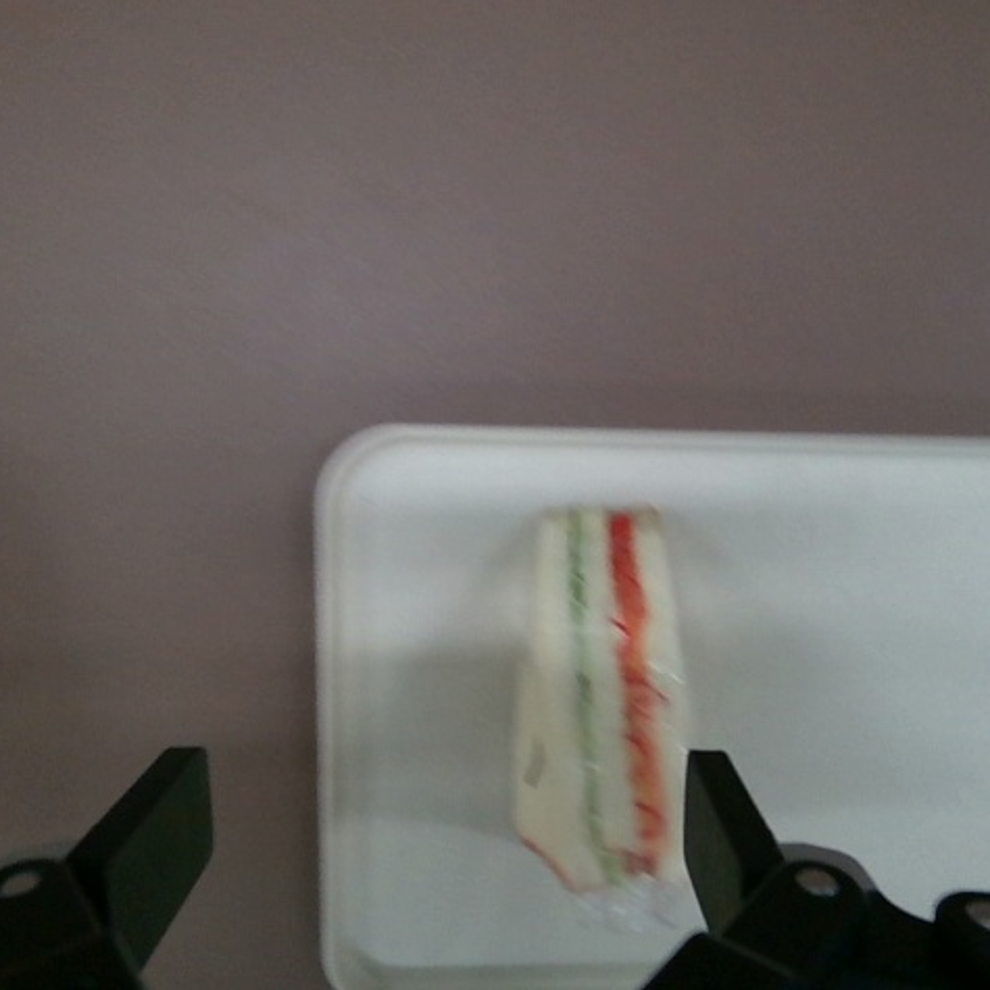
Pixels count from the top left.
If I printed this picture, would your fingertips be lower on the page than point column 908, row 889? No.
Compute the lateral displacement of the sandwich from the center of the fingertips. The off-center distance of the sandwich from the gripper centerline is 43 mm right.
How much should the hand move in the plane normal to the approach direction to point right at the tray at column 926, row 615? To center the tray at column 926, row 615 on the tool axis, the gripper moves 197 mm right and 31 mm down.
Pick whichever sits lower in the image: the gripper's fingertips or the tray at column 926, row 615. The gripper's fingertips are lower in the image.
